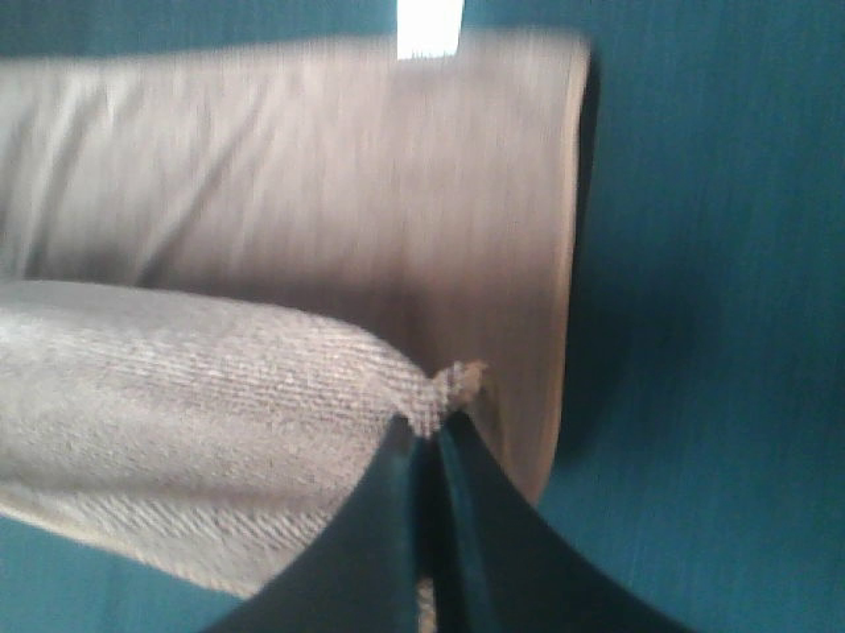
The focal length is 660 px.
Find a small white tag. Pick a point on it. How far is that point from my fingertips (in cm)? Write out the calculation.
Where the fingertips would meet: pixel (423, 465), depth ≈ 12.0 cm
Small white tag: pixel (431, 25), depth ≈ 25.6 cm
Ahead = object depth − fingertip depth = 25.6 − 12.0 = 13.6 cm
Right of the fingertips ≈ 0.3 cm
Down from the fingertips ≈ -13.5 cm
Total distance = √(ahead² + right² + down²) = √(13.6² + 0.3² + (-13.5)²) = 19.2 cm
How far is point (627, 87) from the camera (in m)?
0.224
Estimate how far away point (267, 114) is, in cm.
28.7
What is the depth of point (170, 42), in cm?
31.3
